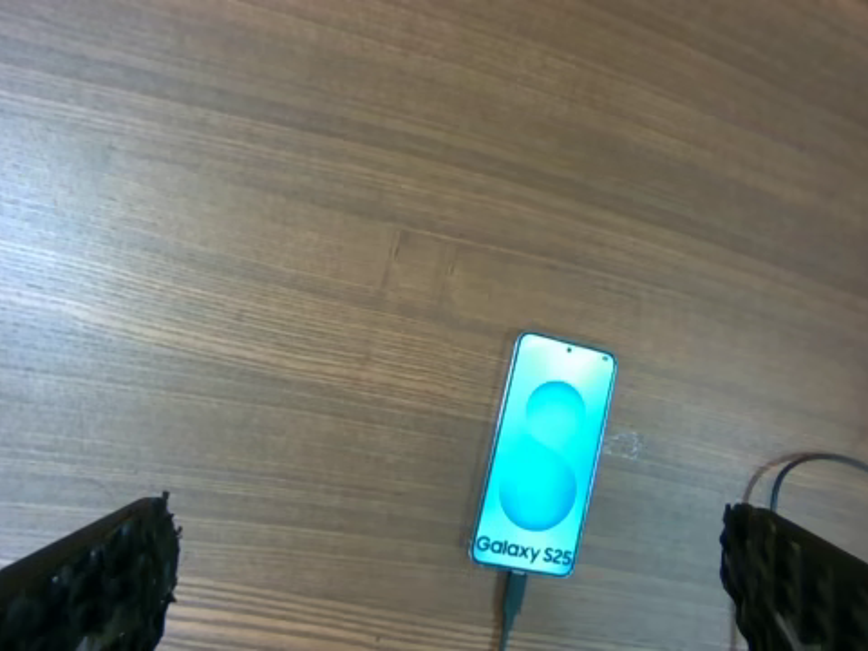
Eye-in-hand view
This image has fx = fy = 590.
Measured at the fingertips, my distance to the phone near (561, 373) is 28.8cm.
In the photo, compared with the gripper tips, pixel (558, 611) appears lower.
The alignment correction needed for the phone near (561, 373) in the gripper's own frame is 6.5cm to the right and 12.0cm down.
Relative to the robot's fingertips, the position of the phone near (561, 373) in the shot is higher.
